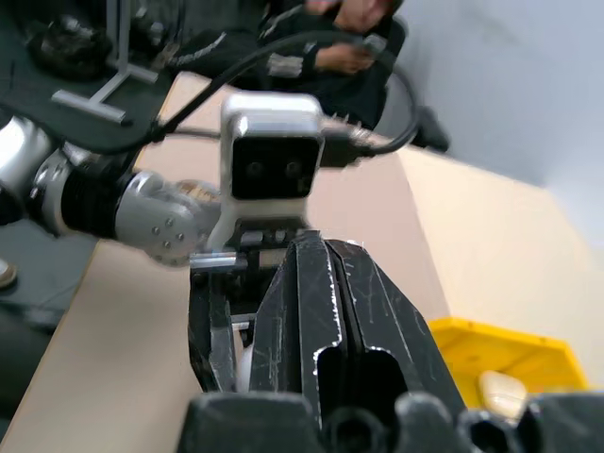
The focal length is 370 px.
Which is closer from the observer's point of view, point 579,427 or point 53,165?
point 579,427

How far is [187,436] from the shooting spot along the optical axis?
0.138 feet

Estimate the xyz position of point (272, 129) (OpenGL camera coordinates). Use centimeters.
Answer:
(-1.0, 4.0, -15.6)

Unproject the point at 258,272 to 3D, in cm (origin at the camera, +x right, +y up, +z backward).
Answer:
(-1.8, -2.2, -17.4)

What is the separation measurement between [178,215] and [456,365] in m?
0.292

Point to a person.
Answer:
(354, 19)

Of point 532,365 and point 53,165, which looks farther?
point 532,365

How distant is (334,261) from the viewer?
76 mm

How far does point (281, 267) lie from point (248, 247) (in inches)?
4.23

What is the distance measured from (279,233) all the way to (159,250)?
0.112 meters

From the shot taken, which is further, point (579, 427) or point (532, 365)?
point (532, 365)

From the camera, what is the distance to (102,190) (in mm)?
251

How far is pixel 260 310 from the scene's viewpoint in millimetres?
68

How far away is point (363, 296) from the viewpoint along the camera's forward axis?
0.067 m

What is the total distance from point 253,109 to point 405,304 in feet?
0.390

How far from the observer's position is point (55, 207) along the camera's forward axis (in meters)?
0.253

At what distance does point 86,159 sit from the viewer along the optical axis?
10.36 inches

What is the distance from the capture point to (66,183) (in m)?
0.254
